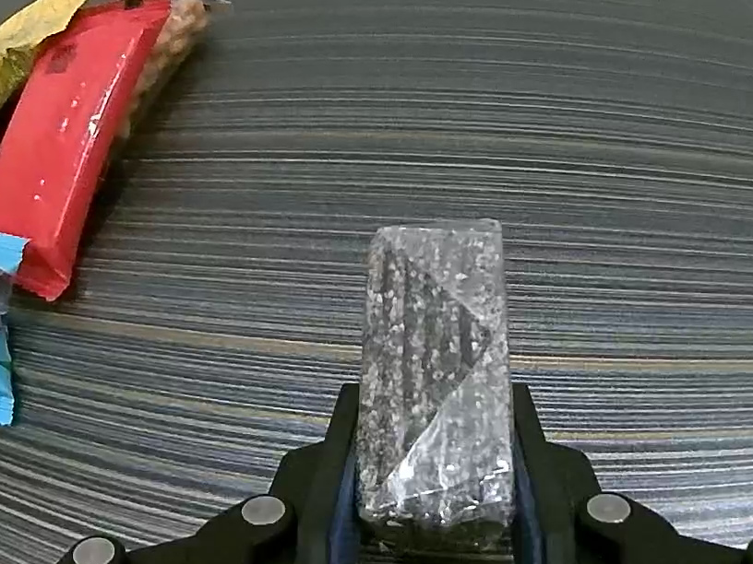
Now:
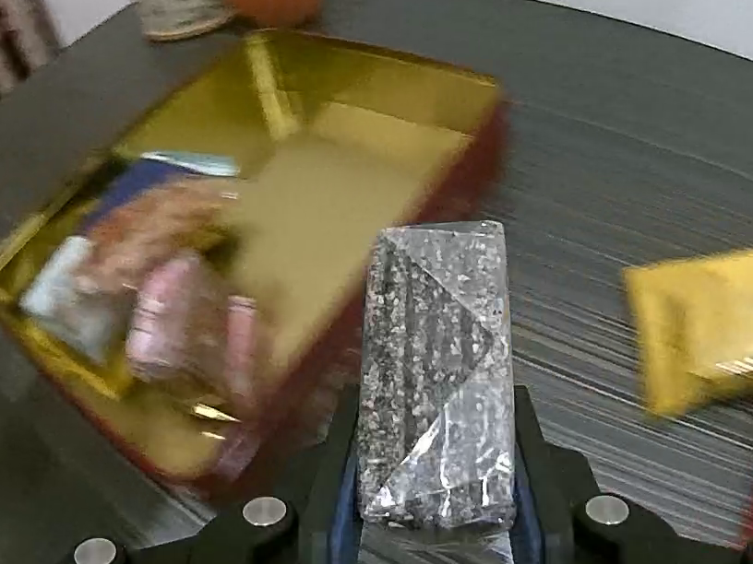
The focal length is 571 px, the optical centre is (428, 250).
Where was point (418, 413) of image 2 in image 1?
moved
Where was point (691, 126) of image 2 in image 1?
out of view
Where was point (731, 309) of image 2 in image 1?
out of view
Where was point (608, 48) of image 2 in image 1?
out of view
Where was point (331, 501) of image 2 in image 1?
on the gripper
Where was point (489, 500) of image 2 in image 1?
on the gripper
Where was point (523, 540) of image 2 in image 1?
on the gripper
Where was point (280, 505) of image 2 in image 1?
on the gripper
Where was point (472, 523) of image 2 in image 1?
on the gripper
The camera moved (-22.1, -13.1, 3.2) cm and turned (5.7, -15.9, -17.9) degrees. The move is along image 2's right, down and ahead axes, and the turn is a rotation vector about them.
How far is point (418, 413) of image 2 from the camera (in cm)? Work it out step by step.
Same point in image 1: it moved, so can't triangulate
Depth by eye ≈ 9.8 cm
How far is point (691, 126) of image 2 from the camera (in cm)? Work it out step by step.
Same point in image 1: out of view, so can't triangulate
Depth by eye ≈ 32.3 cm
